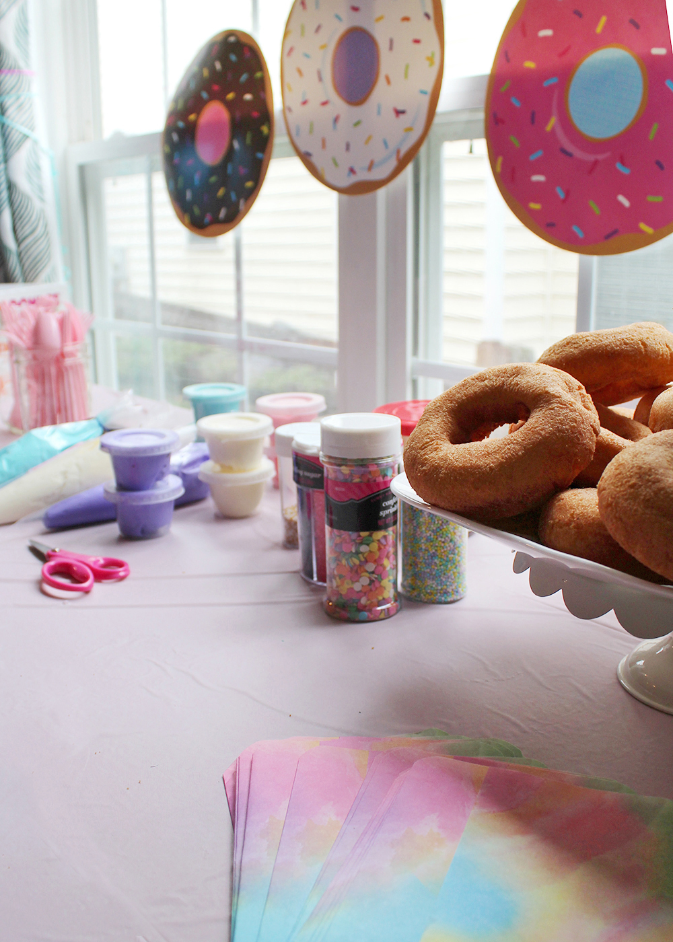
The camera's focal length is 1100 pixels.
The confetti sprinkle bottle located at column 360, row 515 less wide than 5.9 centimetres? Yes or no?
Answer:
yes
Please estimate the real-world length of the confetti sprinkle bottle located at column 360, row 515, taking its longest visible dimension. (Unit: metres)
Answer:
0.122 metres
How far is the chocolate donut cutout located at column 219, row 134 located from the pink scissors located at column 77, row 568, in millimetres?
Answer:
485 millimetres
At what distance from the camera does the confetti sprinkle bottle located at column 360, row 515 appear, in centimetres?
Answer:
64.3 centimetres
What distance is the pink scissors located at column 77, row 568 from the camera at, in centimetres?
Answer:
72.7 centimetres
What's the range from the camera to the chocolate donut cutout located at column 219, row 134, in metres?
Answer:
1.025 metres
